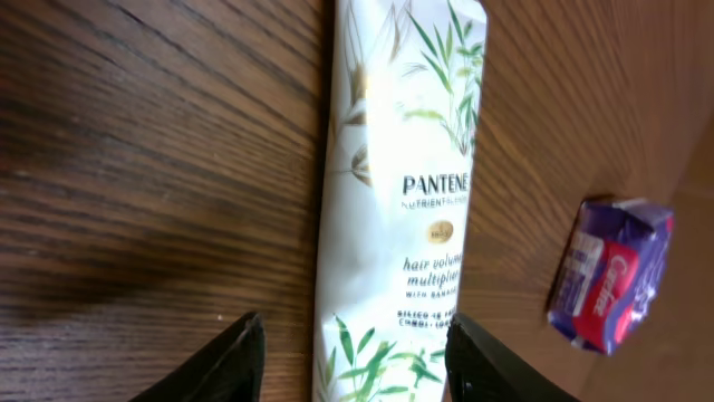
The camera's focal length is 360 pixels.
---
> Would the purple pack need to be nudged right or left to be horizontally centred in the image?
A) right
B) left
B)
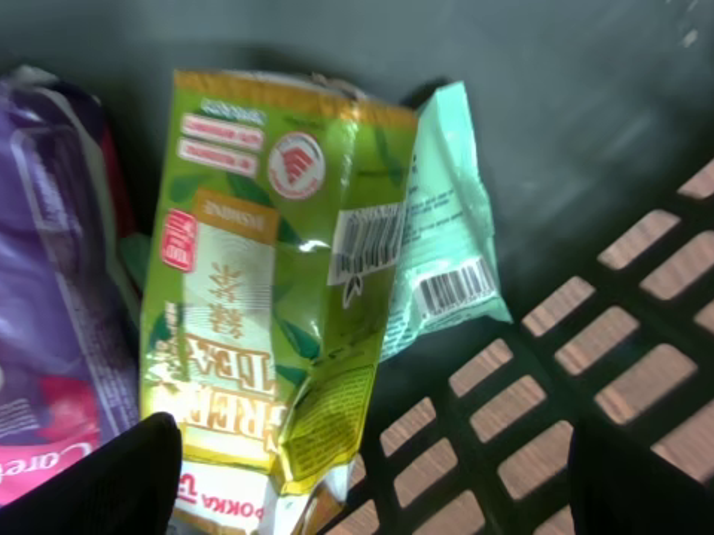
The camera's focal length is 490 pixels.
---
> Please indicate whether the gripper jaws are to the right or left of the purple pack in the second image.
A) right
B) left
A)
